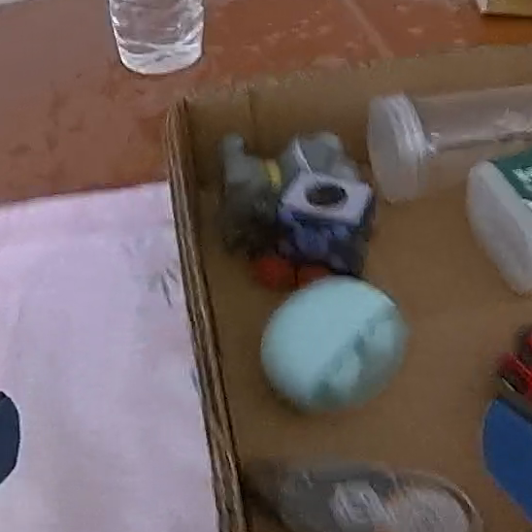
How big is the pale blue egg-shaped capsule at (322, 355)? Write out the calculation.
Physical span ≈ 5.6 cm
Edge pixels: (282, 396), (384, 294)
Span in the image = √((384 - 282)² + (396 - 294)²) = 144 px
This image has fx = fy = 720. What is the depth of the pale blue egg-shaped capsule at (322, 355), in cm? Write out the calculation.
Depth = focal length · physical span / span in the image = 720 · 5.6 / 144 = 28.0 cm
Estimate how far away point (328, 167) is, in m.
0.322
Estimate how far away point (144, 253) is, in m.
0.359
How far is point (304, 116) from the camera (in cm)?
35.9
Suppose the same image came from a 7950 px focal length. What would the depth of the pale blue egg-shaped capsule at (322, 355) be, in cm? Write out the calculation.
Depth = focal length · physical span / span in the image = 7950 · 5.6 / 144 = 309.2 cm
